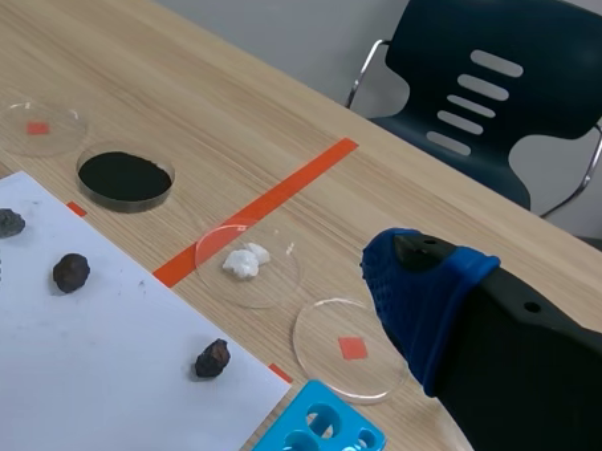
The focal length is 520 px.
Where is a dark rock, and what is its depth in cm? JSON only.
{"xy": [70, 272], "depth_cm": 37.5}
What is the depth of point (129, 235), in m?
0.437
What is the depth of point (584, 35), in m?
0.993
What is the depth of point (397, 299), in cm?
10.9
